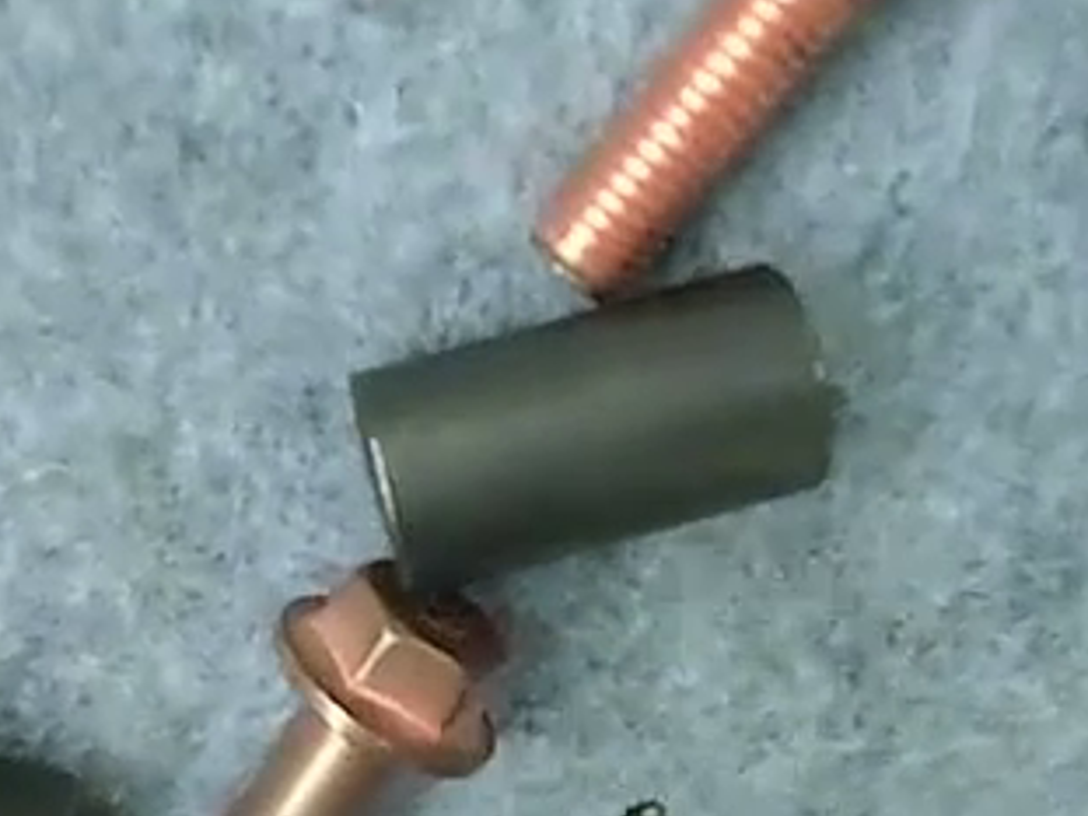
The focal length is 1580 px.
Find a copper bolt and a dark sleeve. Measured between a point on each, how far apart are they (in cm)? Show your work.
Copper bolt: pixel (376, 688), depth ≈ 12.2 cm
Dark sleeve: pixel (596, 425), depth ≈ 11.5 cm
Offset across the image ≈ 2.5 cm
Depth offset = 12.2 − 11.5 = 0.7 cm
Distance = √(offset across the image² + depth offset²) = √(2.5² + 0.7²) = 2.6 cm
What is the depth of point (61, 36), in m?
0.11
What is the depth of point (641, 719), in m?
0.15
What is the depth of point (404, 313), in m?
0.12
